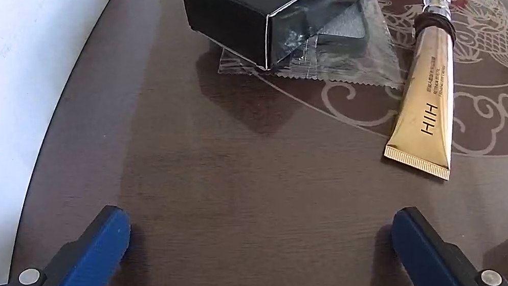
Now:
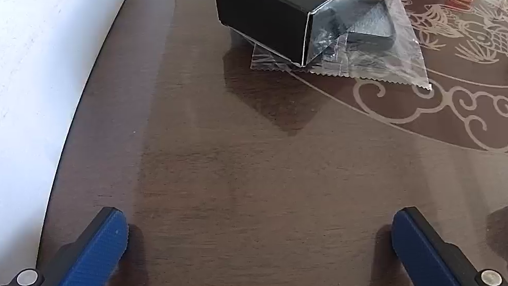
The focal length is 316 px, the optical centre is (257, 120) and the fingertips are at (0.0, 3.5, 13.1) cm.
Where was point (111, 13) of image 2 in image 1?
[90, 21]
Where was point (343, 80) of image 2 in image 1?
[312, 83]
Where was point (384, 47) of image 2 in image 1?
[357, 49]
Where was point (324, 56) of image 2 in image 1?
[292, 58]
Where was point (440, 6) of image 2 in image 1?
[421, 7]
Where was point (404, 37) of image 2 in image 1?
[379, 37]
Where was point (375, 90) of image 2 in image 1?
[345, 92]
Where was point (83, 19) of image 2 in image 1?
[60, 28]
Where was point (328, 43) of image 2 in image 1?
[297, 46]
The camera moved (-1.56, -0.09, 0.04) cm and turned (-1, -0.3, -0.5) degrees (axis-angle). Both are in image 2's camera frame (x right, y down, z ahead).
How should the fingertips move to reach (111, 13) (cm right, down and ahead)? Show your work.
Same point in image 1: (90, 21)
Lens distortion: too large to triangulate
Estimated depth ≈ 19.0 cm
Right of the camera ≈ -9.9 cm
Down from the camera ≈ -7.3 cm
From the fingertips = (right, down, depth) - fingertips = (-9.9, -7.3, 19.0) - (0.0, 3.5, 13.1) = (-9.9, -10.8, 5.9) cm
If I closed now, would that point be between the fingertips? no
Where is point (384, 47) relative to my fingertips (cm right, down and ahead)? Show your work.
Same point in image 1: (357, 49)
Lens distortion: too large to triangulate
Estimated depth ≈ 16.4 cm
Right of the camera ≈ 7.2 cm
Down from the camera ≈ -4.1 cm
From the fingertips = (right, down, depth) - fingertips = (7.2, -4.1, 16.4) - (0.0, 3.5, 13.1) = (7.2, -7.6, 3.3) cm
If I closed now, would that point be between the fingertips? no
